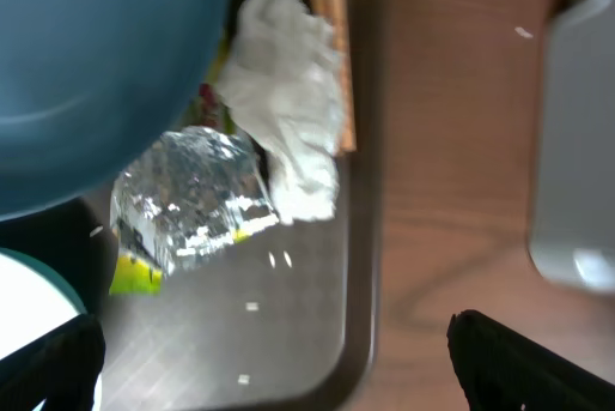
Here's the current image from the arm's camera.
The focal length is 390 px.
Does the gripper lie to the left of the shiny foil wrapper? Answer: no
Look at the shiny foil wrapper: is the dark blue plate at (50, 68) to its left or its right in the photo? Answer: left
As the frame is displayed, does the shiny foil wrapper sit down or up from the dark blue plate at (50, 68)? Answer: down
